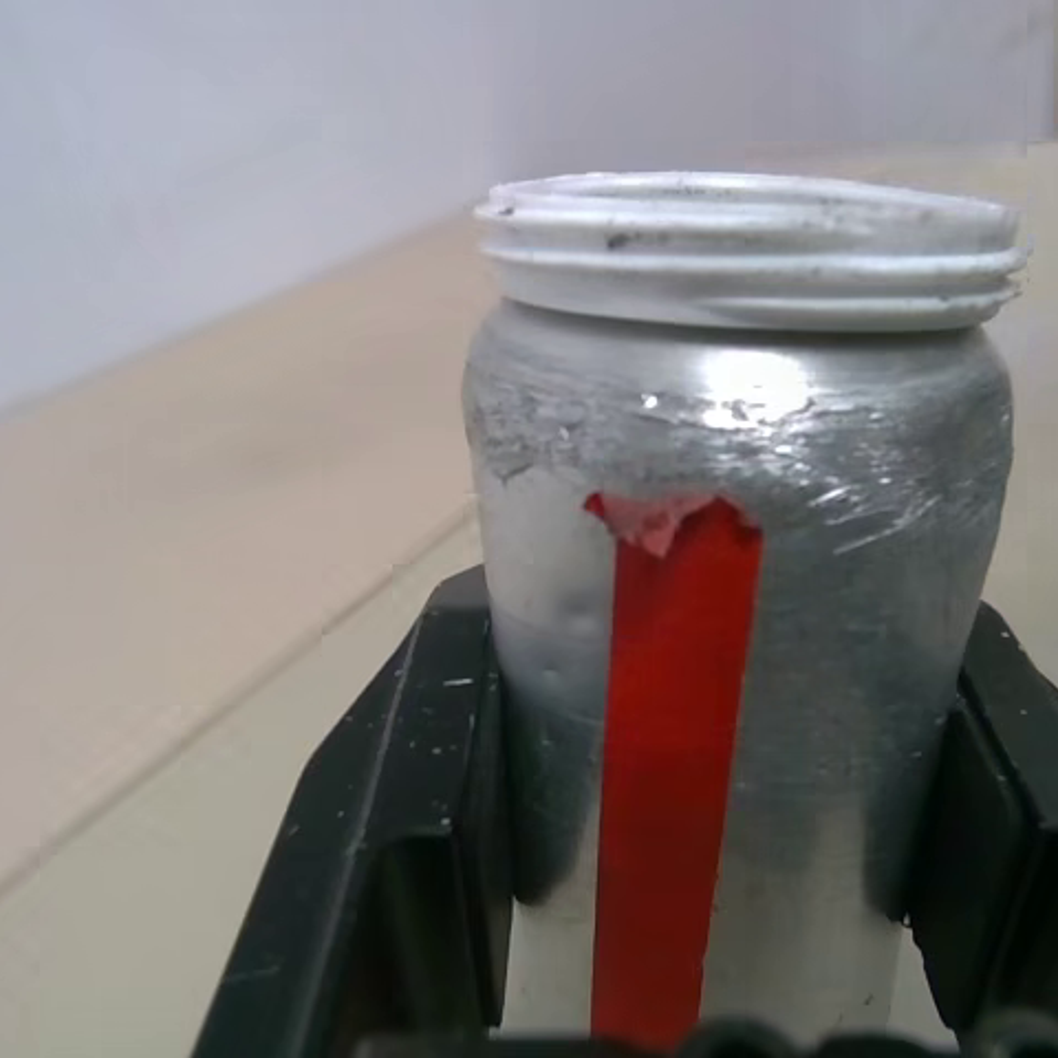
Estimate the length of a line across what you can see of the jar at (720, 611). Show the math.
Actual span ≈ 3.6 cm
Endpoints: (492, 599), (969, 625)
Span in pixels = √((969 - 492)² + (625 - 599)²) = 478 px
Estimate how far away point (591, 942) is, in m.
0.073
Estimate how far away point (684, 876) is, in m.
0.066
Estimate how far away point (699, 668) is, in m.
0.059
